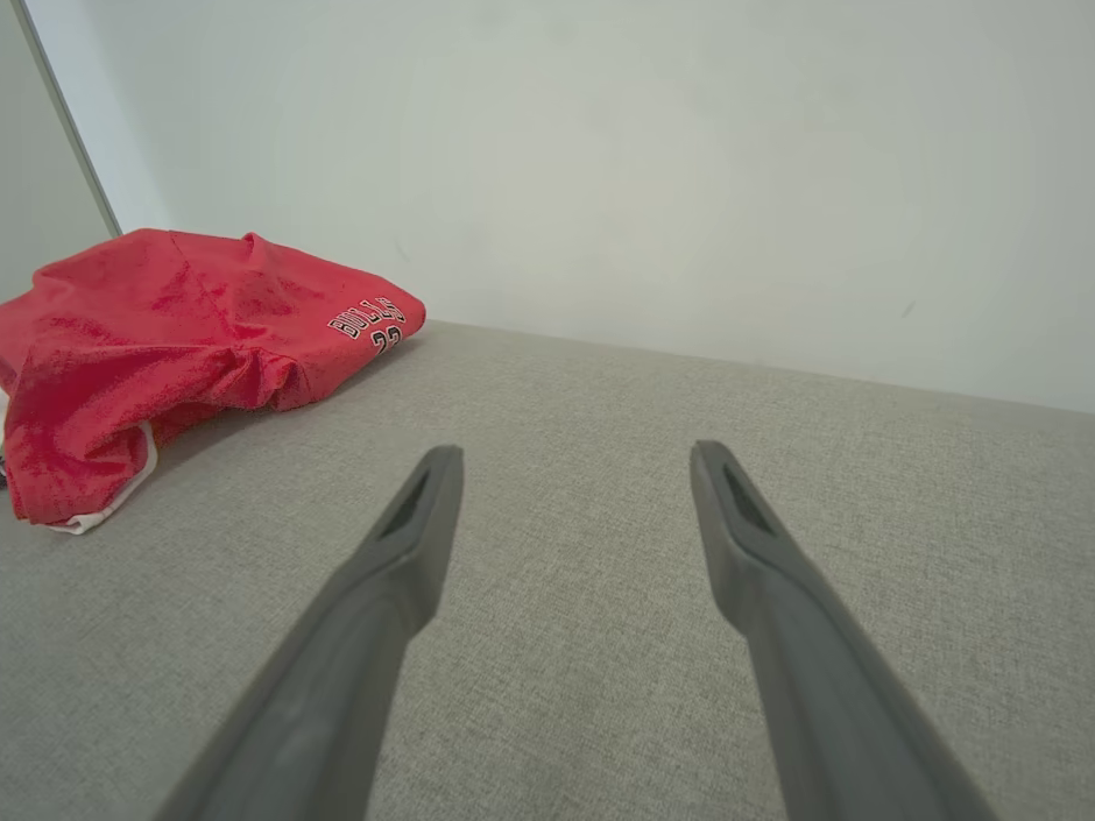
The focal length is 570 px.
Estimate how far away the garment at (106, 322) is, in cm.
33.0
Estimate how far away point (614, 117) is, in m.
0.521
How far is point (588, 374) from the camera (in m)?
0.376
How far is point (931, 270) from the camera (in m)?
0.463
